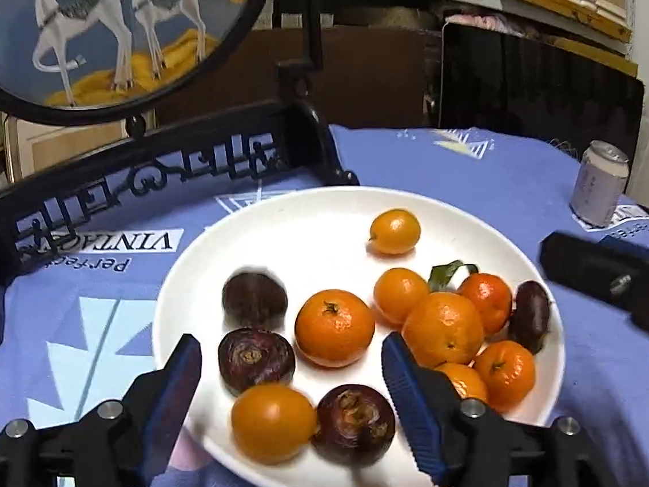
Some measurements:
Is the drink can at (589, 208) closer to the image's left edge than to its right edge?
No
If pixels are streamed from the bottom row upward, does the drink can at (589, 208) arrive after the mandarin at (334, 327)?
Yes
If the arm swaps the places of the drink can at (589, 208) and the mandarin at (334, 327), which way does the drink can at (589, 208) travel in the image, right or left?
Left
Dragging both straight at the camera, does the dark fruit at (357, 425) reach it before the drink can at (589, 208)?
Yes
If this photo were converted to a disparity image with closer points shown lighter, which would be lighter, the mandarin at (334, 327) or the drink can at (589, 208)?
The mandarin
